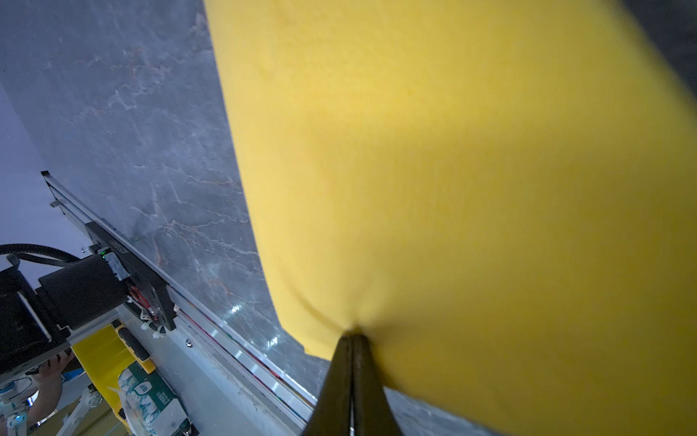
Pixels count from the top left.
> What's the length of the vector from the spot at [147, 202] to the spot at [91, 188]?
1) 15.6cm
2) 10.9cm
1)
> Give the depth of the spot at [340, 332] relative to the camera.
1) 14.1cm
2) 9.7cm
2)
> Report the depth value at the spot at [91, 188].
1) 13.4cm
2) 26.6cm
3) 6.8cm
2)
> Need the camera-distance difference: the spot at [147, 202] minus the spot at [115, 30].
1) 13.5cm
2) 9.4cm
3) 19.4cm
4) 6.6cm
4)
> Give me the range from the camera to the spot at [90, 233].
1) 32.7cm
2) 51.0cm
1)
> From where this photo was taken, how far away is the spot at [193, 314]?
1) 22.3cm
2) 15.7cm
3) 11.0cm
1)
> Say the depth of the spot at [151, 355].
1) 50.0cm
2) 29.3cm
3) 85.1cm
1)
